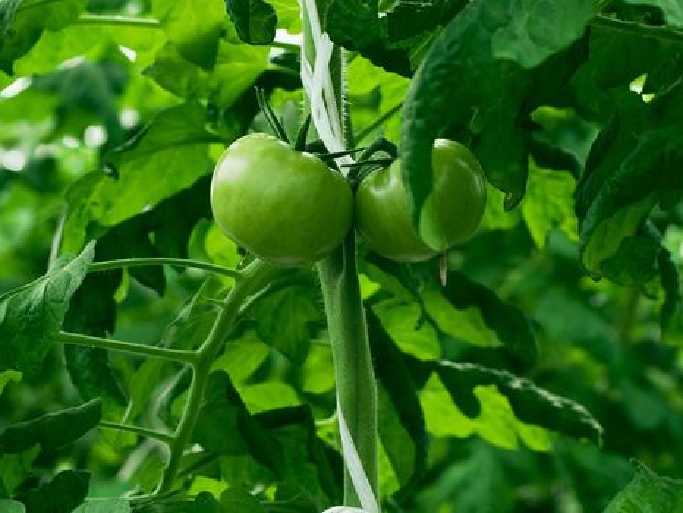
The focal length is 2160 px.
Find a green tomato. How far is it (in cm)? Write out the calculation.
Location: (280, 201)
Edge pixels: (216, 164), (343, 236)
Size in pixels = √((343 − 216)² + (236 − 164)²) = 146 px
Actual size ≈ 6.6 cm
Distance = focal length × actual size ÷ size in pixels = 2160 × 6.6 ÷ 146 = 97.6 cm
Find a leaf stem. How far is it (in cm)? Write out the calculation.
Location: (205, 362)
Edge pixels: (156, 491), (254, 261)
Size in pixels = √((254 − 156)² + (491 − 261)²) = 250 px
Actual size ≈ 13.9 cm
Distance = focal length × actual size ÷ size in pixels = 2160 × 13.9 ÷ 250 = 120.1 cm
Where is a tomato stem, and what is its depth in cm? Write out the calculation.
Location: (352, 356)
Edge pixels: (345, 236), (361, 504)
Size in pixels = √((361 − 345)² + (504 − 236)²) = 268 px
Actual size ≈ 13.0 cm
Distance = focal length × actual size ÷ size in pixels = 2160 × 13.0 ÷ 268 = 104.8 cm
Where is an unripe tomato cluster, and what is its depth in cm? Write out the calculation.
Location: (330, 208)
Edge pixels: (210, 200), (481, 208)
Size in pixels = √((481 − 210)² + (208 − 200)²) = 271 px
Actual size ≈ 12.3 cm
Distance = focal length × actual size ÷ size in pixels = 2160 × 12.3 ÷ 271 = 98.0 cm
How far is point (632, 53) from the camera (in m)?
1.08
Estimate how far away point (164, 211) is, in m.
1.32
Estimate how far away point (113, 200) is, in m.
1.34
